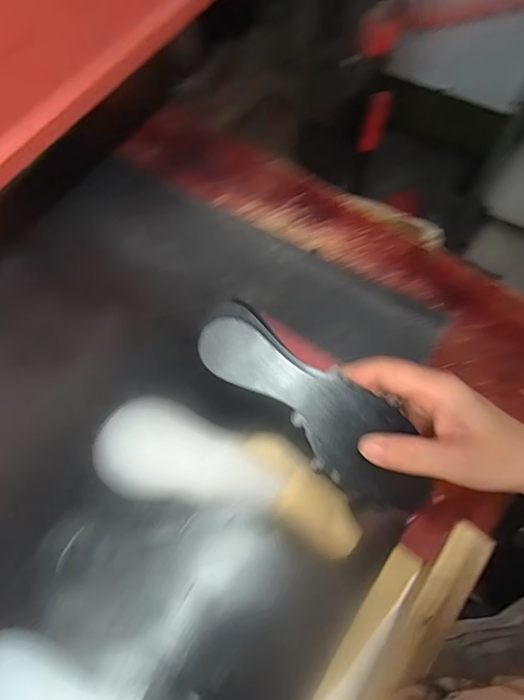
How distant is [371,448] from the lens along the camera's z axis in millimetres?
268

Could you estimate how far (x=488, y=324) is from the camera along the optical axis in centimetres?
46.0

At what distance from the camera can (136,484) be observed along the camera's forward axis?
0.348 metres

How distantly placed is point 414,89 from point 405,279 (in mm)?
1349

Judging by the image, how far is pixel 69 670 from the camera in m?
0.314

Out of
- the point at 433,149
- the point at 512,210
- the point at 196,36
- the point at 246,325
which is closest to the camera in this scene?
the point at 246,325

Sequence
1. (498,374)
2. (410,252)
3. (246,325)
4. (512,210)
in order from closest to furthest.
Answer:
1. (246,325)
2. (498,374)
3. (410,252)
4. (512,210)

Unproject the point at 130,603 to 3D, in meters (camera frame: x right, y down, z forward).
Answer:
(-0.093, 0.179, 0.324)

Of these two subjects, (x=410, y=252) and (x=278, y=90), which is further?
(x=278, y=90)

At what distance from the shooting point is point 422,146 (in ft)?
5.273

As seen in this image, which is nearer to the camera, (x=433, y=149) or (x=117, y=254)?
(x=117, y=254)

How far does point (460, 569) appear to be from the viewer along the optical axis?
1.205 ft

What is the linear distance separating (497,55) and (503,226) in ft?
1.611

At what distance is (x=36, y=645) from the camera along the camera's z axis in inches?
12.51

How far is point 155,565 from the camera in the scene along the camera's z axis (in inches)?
13.06

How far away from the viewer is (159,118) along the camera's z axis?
593 mm

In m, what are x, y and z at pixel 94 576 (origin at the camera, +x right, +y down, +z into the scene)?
(-0.121, 0.164, 0.331)

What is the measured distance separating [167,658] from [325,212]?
447 mm

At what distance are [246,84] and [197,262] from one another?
0.309 m

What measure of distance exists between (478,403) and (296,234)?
314 millimetres

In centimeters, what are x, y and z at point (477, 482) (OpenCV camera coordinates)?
(11.8, 7.3, 24.9)

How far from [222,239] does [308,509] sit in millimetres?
304

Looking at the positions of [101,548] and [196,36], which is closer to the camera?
[101,548]
